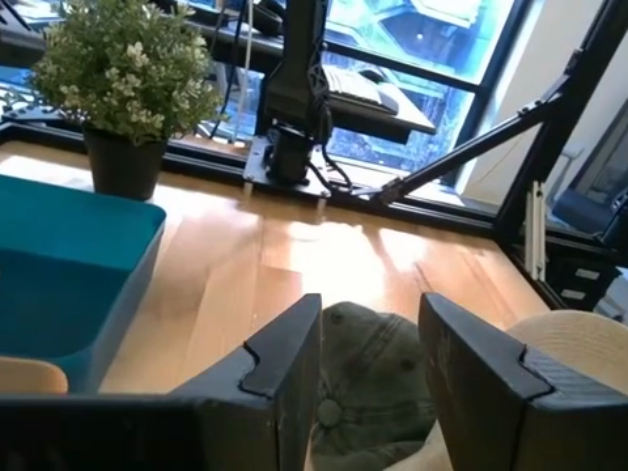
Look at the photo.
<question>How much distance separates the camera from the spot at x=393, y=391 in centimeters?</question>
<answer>Roughly 29.6 centimetres.</answer>
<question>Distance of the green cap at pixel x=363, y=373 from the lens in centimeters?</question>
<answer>Roughly 30.5 centimetres.</answer>
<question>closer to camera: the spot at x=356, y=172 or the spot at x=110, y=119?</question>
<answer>The spot at x=110, y=119.</answer>
